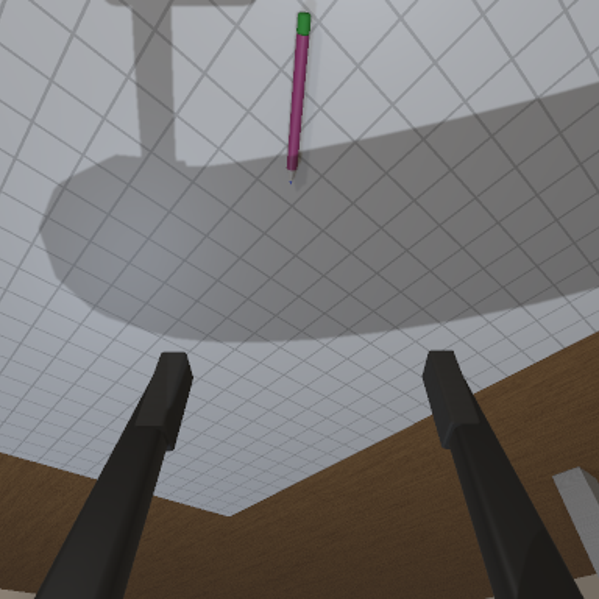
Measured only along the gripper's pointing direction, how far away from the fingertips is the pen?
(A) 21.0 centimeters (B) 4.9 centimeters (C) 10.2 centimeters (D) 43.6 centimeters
(A)
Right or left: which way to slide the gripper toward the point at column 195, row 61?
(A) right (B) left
(B)
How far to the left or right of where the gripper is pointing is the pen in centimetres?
0.5 centimeters left
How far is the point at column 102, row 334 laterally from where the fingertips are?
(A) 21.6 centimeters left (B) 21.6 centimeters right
(A)
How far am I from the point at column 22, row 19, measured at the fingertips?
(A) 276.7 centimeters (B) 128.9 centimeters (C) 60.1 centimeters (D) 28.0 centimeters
(D)
